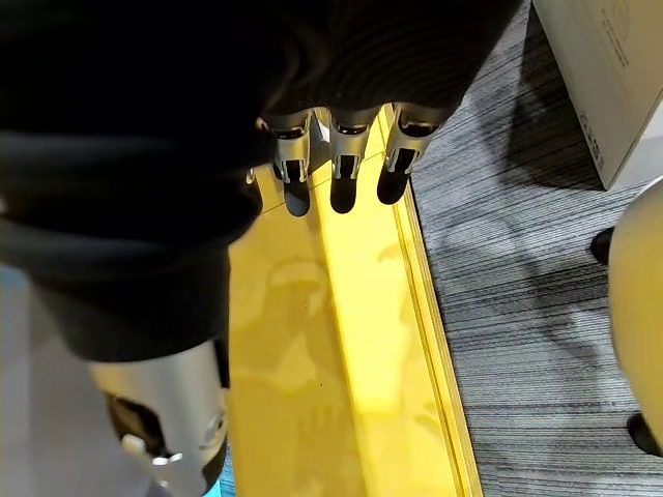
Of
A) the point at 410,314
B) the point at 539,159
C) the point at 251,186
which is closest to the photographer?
the point at 251,186

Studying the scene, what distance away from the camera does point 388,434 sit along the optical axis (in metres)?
0.42

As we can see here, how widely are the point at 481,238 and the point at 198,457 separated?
0.57 meters

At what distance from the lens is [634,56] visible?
240mm

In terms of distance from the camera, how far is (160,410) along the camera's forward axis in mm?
75

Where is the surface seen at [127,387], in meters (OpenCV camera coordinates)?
(-0.043, 0.028, 0.070)

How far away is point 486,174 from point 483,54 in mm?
555

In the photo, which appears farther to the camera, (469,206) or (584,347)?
(469,206)

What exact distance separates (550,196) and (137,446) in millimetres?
599

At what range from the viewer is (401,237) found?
0.43 meters

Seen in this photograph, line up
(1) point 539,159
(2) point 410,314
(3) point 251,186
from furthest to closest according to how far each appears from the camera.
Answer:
(1) point 539,159 → (2) point 410,314 → (3) point 251,186

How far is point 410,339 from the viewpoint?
413 mm

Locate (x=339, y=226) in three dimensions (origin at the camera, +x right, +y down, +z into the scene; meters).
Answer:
(0.026, -0.055, 0.476)

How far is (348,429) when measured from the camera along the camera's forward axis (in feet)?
1.51

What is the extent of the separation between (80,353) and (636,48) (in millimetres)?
384

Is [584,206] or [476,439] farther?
[476,439]

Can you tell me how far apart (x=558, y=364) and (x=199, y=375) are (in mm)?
596

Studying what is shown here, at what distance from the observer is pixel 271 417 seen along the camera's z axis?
55.2 centimetres

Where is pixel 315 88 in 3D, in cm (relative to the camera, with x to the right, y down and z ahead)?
(-0.1, -3.5, 6.4)

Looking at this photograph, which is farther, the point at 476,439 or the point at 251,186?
the point at 476,439

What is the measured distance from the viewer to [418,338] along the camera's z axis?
40.9 centimetres

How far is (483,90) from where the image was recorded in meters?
0.55

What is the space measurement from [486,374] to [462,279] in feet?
0.56
